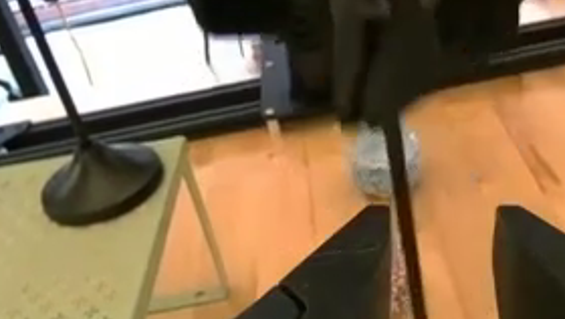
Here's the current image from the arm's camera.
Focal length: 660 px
[request] Which is the more faraway one, point (x=400, y=303) or point (x=3, y=85)?
[reply] Point (x=3, y=85).
[request] Work out how far point (x=33, y=75) is from point (x=358, y=301). I need it in inches. Roughly is fine.
[reply] 93 inches.
[request] In terms of distance to the camera, which is greater: point (x=128, y=59) or point (x=87, y=97)?
[reply] Point (x=128, y=59).
[request] Tell me which of point (x=33, y=75) and point (x=358, y=301) sits nearer to the lens.
[reply] Point (x=358, y=301).
[request] Between point (x=400, y=303) and point (x=128, y=59), what's the distance? I need it in inches. Roughly is fine.
[reply] 104 inches.
[request] Depth of point (x=434, y=51) from the viewer? I need it in inches. Roughly is fine.
[reply] 7 inches.
[request] Measure the straight-line distance from point (x=3, y=85) to point (x=87, y=97). I need it in inches. Roughly is fine.
[reply] 93 inches.
